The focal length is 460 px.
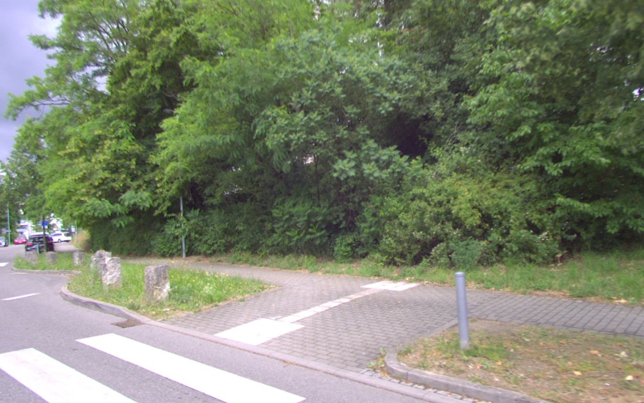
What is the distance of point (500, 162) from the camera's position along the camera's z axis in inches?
402

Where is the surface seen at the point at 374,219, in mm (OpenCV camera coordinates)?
(1260, 418, 11023)

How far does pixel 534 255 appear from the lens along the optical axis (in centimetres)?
888

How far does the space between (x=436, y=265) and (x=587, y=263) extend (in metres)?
2.69

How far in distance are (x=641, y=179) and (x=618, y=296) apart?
3.75 metres

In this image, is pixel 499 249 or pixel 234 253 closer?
pixel 499 249

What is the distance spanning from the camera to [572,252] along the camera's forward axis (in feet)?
30.4

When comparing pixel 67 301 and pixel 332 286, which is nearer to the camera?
pixel 332 286

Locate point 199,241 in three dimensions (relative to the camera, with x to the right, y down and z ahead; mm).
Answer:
(-4809, 1537, 18040)

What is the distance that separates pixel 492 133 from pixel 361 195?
3507mm

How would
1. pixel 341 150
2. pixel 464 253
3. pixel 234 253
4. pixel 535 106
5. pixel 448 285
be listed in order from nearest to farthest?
pixel 448 285 < pixel 535 106 < pixel 464 253 < pixel 341 150 < pixel 234 253

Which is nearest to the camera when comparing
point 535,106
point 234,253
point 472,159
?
point 535,106

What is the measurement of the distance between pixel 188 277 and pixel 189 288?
1315mm

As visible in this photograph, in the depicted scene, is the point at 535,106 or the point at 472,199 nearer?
the point at 535,106

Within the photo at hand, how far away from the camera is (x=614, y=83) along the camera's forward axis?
397cm

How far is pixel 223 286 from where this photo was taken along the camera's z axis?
29.3ft

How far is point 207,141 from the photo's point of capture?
42.3 ft

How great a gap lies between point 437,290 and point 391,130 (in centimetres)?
966

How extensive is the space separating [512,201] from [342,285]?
372 cm

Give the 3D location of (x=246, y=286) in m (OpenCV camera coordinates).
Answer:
(-1.51, 1.66, 9.16)

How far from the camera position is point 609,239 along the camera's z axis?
9.25 meters

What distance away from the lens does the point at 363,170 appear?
11.6m

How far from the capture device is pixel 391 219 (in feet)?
36.2
